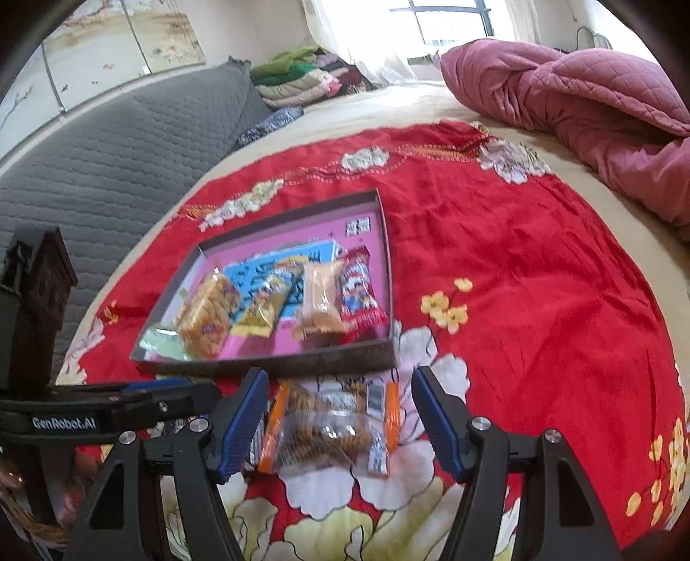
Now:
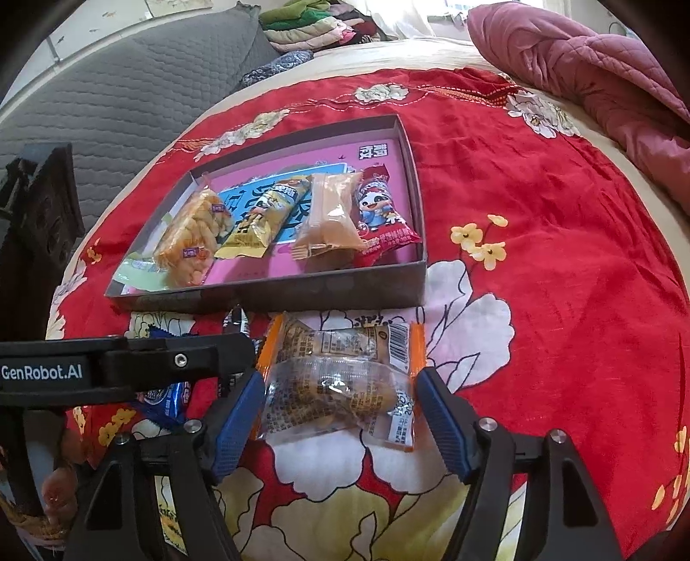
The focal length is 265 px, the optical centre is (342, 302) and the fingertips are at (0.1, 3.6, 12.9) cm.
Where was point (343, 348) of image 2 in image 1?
[330, 404]
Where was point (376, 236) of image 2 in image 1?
[355, 319]
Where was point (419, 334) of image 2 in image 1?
[394, 390]
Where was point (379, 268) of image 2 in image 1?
[357, 345]
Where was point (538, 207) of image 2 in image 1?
[505, 261]
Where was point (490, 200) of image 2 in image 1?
[458, 265]
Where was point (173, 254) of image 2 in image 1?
[194, 331]
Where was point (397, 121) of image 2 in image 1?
[377, 196]
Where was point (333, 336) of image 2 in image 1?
[323, 397]
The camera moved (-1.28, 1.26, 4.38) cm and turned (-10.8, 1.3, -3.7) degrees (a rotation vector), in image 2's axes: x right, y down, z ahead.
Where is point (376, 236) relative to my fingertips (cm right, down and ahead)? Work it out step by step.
Match in image 1: (355, 319)
Lens distortion: small
Corrected for the turn = (355, 319) rotated by (10.8, -1.3, 3.7) degrees = (350, 270)
Shift in y = 270 - 236 = 34 px
Pixels from centre = 270 - 302 = -32 px
Depth = (focal length * move down - pixels from centre * move ahead) / shift = (265 * 1.26 - (-32) * 4.38) / 34 = (333.9 - (-140.16)) / 34 = 474.06 / 34 = 13.9 cm
Right of the camera = (x - centre x) * depth / focal length = (376 - 342) * 13.9 / 265 = 1.8 cm
Down from the camera = (y - centre y) * depth / focal length = (236 - 302) * 13.9 / 265 = -3.5 cm
From the fingertips = (right, down, depth) - fingertips = (1.8, -3.5, 13.9) - (0.1, 3.6, 12.9) = (1.7, -7.1, 1.0) cm
If I closed now, would that point be between the fingertips? no
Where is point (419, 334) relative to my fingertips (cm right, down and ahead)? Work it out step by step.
Match in image 1: (394, 390)
Lens distortion: small
Corrected for the turn = (394, 390) rotated by (10.8, -1.3, 3.7) degrees = (382, 340)
Shift in x = 382 - 419 = -37 px
Pixels from centre = 382 - 342 = 40 px
Depth = (focal length * move right - pixels from centre * move ahead) / shift = (265 * (-1.28) - 40 * 4.38) / (-37) = (-339.2 - 175.2) / (-37) = -514.4 / (-37) = 13.9 cm
Right of the camera: about 4.2 cm
Down from the camera: about 1.7 cm
From the fingertips = (right, down, depth) - fingertips = (4.2, 1.7, 13.9) - (0.1, 3.6, 12.9) = (4.1, -1.9, 1.0) cm
If I closed now, would that point be between the fingertips? maybe
